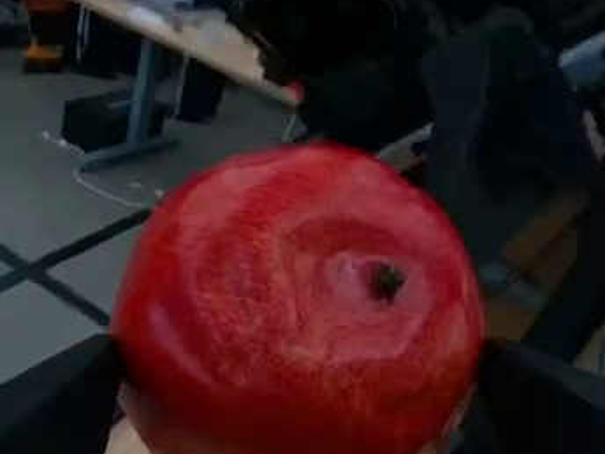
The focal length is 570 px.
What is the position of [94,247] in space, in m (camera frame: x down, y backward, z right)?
(0.083, -2.293, -0.864)

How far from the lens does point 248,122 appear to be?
3.883 m

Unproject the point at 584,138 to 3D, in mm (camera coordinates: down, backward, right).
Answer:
(-25, -171, 80)

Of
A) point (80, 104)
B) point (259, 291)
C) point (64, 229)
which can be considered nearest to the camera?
point (259, 291)

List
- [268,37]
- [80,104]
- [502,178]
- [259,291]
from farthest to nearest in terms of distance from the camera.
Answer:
[80,104] > [268,37] > [502,178] > [259,291]

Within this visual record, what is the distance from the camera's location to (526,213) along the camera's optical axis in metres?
0.160

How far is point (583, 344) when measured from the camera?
1.717ft

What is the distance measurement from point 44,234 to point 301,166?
2397 mm

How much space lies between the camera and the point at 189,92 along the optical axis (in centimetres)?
321.4

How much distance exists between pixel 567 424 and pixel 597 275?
462 mm

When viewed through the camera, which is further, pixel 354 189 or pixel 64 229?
pixel 64 229

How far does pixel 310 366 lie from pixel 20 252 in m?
2.308

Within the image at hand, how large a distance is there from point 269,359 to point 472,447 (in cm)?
60.0

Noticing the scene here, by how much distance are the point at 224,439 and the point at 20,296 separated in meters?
2.070

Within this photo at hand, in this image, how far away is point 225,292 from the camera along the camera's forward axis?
0.093 m

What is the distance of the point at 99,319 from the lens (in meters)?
1.939

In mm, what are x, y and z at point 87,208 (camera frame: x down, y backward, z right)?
(-84, -2525, -981)

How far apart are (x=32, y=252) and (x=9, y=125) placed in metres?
1.188

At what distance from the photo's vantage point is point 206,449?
3.65 inches

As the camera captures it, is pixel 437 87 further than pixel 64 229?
No

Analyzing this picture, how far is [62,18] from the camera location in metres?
4.049

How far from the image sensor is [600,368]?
274.1cm

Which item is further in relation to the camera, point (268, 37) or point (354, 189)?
point (268, 37)
